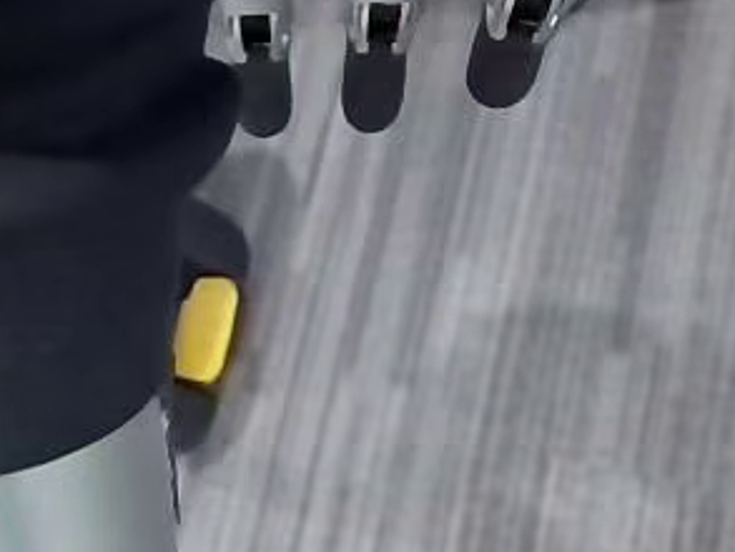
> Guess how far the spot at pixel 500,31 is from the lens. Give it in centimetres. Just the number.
16.4
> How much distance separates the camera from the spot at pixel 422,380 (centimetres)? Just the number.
69.7
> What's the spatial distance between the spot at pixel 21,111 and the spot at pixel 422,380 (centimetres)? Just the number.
66.4
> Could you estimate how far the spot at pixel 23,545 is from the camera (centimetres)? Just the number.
6.1
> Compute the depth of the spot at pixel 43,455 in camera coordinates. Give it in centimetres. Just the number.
5.9
